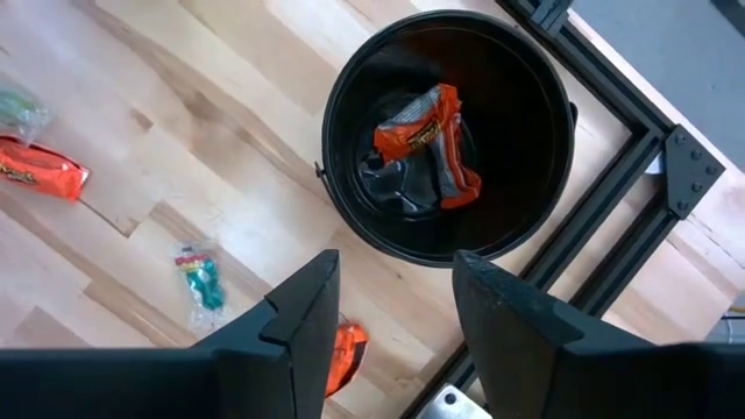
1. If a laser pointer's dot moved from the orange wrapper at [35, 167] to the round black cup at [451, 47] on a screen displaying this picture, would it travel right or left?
Right
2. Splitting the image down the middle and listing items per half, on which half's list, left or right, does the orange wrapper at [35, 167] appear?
Left
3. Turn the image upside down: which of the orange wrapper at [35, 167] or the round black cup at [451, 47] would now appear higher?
The orange wrapper
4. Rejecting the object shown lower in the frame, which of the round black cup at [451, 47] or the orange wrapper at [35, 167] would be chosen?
The round black cup
